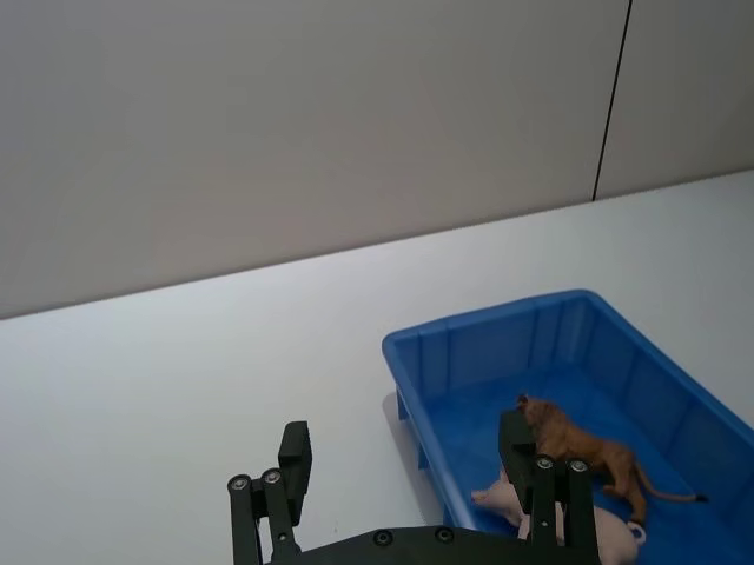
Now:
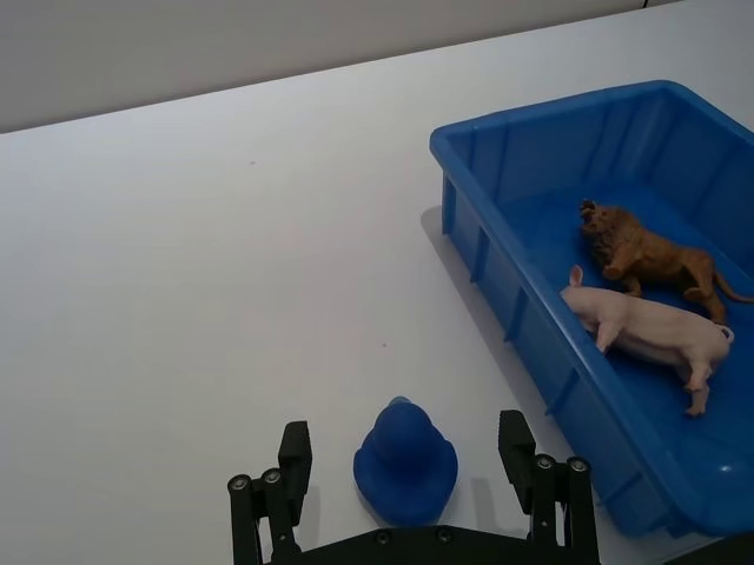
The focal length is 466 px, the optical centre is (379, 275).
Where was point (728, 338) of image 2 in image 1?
[639, 538]
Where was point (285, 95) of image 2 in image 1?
[280, 280]
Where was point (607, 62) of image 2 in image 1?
[558, 252]
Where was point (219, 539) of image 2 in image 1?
out of view
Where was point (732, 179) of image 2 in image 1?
[642, 378]
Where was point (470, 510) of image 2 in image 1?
out of view
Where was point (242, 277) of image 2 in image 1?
[218, 457]
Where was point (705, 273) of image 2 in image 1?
[621, 470]
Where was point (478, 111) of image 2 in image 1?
[443, 297]
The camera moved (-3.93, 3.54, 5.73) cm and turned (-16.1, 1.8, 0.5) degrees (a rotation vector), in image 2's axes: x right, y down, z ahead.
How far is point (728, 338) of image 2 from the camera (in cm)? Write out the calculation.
Same point in image 1: (639, 538)
Lens distortion: small
With the camera's turn undone = (639, 538) rotated by (16.1, -1.8, -0.5) degrees = (596, 381)
Parallax in x = 596 - 728 = -132 px
Pixels from centre = 596 - 379 = 217 px
Depth = (focal length * move right - pixels from centre * move ahead) / parallax = (466 * (-3.93) - 217 * 5.73) / (-132) = (-1831.38 - 1243.41) / (-132) = -3074.79 / (-132) = 23.3 cm
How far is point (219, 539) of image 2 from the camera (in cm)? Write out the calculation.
Same point in image 1: out of view, so can't triangulate
Depth: about 20.5 cm
